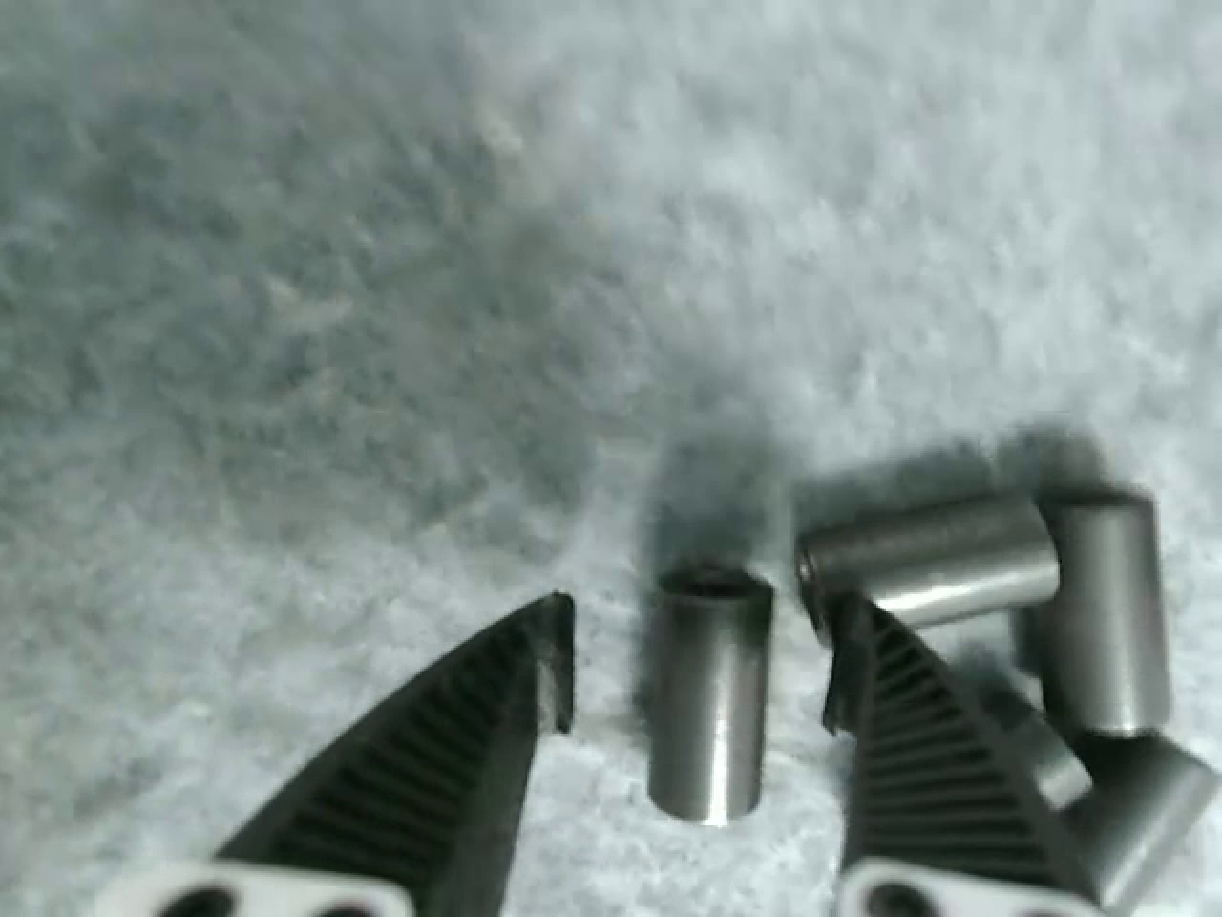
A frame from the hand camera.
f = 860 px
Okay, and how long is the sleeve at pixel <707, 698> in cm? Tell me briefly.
Roughly 3.2 centimeters.
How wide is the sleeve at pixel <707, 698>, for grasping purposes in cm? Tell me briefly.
I'd put it at 1.5 centimeters.
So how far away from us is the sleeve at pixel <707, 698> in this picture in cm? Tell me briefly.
Depth: 10.8 centimeters.
